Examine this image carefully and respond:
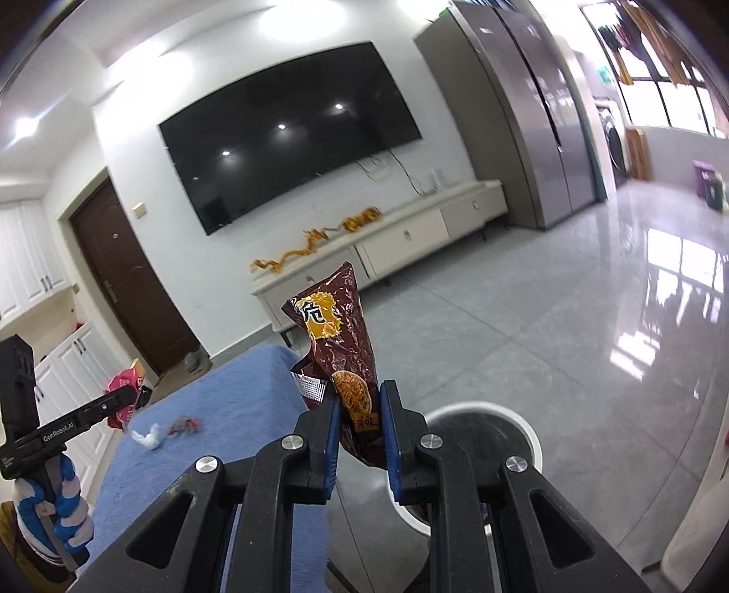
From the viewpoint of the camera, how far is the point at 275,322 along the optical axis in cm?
158.7

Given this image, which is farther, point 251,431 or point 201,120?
point 201,120

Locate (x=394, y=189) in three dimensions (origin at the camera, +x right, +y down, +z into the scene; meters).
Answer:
(0.238, -0.885, 1.787)

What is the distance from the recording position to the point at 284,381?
0.551 m

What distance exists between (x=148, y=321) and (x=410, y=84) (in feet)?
9.981

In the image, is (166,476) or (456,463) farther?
(166,476)

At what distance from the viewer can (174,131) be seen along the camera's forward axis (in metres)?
1.160

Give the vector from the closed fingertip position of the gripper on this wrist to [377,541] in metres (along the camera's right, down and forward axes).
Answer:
(0.045, 0.532, 0.418)

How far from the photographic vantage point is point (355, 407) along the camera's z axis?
10.5 cm

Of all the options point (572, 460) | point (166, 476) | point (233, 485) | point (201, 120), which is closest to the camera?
point (233, 485)

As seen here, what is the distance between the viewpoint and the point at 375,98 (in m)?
1.441

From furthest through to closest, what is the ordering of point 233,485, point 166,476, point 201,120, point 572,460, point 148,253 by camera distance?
point 148,253, point 201,120, point 572,460, point 166,476, point 233,485

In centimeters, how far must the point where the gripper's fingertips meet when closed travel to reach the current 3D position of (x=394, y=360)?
105.7

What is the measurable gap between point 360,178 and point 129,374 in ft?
5.927

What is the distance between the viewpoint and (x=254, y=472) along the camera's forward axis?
6.3cm

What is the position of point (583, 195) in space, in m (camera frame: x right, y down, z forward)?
(1.787, -0.977, 1.534)

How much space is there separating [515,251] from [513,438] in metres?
1.474

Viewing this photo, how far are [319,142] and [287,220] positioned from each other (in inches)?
21.52

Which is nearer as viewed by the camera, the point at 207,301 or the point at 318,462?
the point at 318,462

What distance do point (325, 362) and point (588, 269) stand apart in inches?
60.70

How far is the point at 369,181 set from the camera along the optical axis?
5.636 feet

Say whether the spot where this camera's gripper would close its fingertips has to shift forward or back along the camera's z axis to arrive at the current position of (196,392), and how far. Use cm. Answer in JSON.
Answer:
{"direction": "forward", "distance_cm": 45.2}

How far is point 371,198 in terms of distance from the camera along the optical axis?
1763 mm

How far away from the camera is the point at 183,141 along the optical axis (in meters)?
1.209

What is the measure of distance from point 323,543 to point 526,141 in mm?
2037

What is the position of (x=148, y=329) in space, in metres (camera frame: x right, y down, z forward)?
(-2.047, 0.111, 2.151)

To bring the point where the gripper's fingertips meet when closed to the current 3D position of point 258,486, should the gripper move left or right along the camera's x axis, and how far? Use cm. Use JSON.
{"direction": "left", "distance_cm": 2.6}
